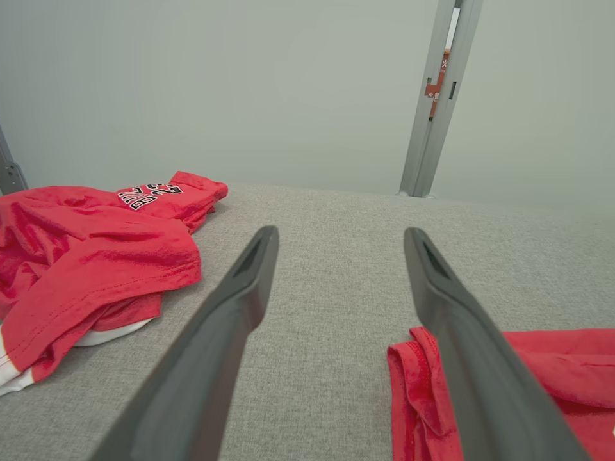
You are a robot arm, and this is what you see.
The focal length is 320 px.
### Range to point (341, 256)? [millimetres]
303 mm

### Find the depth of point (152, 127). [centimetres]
71.6 cm

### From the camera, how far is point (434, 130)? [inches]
26.2 in

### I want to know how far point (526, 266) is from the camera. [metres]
0.301 m

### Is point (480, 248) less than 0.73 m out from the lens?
yes

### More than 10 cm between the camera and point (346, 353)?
yes

